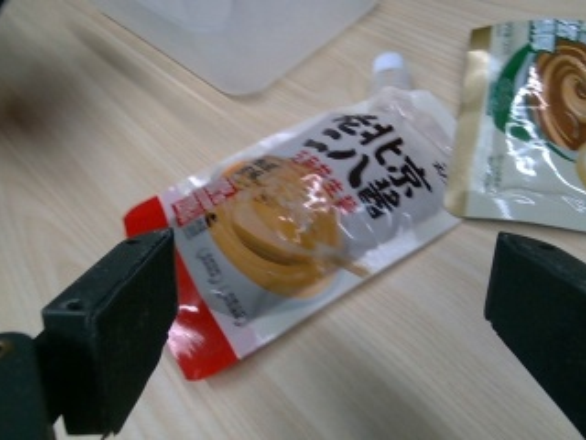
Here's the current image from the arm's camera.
> Give me the depth of the green-and-white pouch seen at (x=583, y=109).
a. 0.091 metres
b. 0.318 metres
c. 0.170 metres
d. 0.592 metres
c. 0.170 metres
> Find the depth of pixel (x=352, y=226).
a. 0.160 metres
b. 0.078 metres
a. 0.160 metres
> What's the depth of pixel (x=561, y=70) in this frame?
a. 0.115 metres
b. 0.074 metres
c. 0.048 metres
d. 0.179 metres
d. 0.179 metres
> Now determine: pixel (x=207, y=330) or pixel (x=158, y=195), which is farther from the camera?
a. pixel (x=207, y=330)
b. pixel (x=158, y=195)
b. pixel (x=158, y=195)
> Pixel (x=94, y=77): more than 0.1 metres from the lens or not?
a. No
b. Yes
b. Yes
